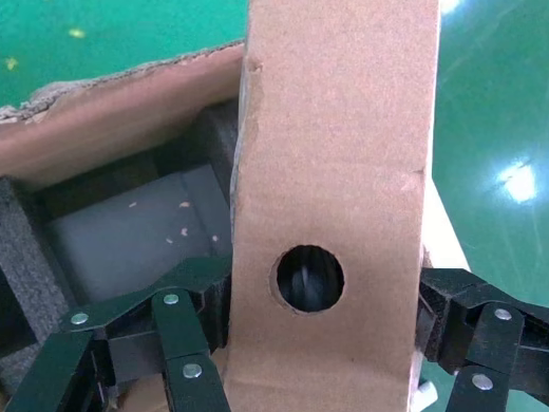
Question: how far away is the spot at pixel column 256, row 257 from the camera in this shot
Use a full sentence.
Answer: Along the camera's viewing axis, the spot at pixel column 256, row 257 is 12.1 cm out.

Question: In this picture, how far from the camera is the spot at pixel column 485, row 13? Use a full sentence.
Answer: Relative to the camera, the spot at pixel column 485, row 13 sits at a depth of 71.5 cm.

Question: Is the spot at pixel column 24, row 66 less than 83 cm out from the lens? Write 1 for yes and 0 for no.
Answer: 1

Question: What distance is the spot at pixel column 2, row 216 from the camera at? Use a full sentence.
Answer: From where the picture was taken, the spot at pixel column 2, row 216 is about 44.6 cm away.

